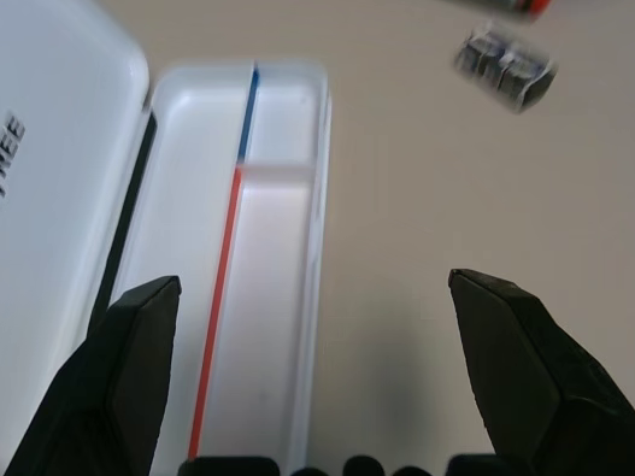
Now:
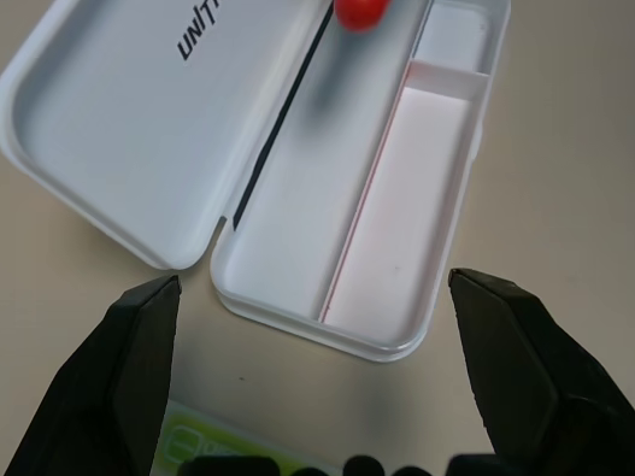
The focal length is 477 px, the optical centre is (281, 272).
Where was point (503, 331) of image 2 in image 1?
on the gripper
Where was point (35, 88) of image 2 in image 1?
hidden
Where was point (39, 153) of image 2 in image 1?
hidden
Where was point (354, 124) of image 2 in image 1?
hidden
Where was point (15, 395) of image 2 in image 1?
out of view
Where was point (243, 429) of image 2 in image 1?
out of view
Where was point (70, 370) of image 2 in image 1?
on the gripper
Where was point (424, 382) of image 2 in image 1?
out of view
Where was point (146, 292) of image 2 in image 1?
on the gripper
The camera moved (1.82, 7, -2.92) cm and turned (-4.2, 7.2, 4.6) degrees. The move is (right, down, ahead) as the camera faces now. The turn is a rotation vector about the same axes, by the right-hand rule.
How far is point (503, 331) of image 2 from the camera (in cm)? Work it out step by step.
Match in image 1: it moves with the camera, so can't triangulate
Depth by eye: about 9.5 cm
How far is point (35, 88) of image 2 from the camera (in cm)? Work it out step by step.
Match in image 1: hidden, so can't triangulate
Depth by eye: about 12.3 cm
